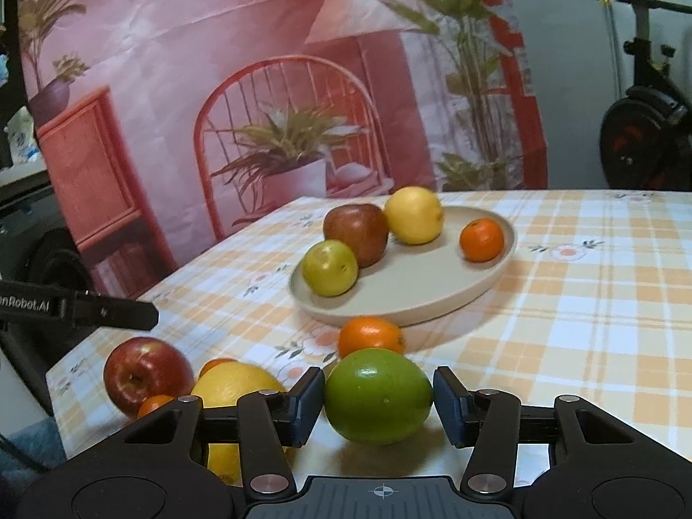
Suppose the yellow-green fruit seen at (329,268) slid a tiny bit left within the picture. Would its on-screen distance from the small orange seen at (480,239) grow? Yes.
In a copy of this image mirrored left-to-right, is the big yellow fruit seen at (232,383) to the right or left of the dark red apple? Right.
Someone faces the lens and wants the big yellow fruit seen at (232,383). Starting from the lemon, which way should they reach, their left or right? Right.
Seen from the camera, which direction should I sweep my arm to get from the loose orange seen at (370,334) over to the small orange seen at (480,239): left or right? Right.
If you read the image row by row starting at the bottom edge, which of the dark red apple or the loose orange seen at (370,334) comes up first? The loose orange.
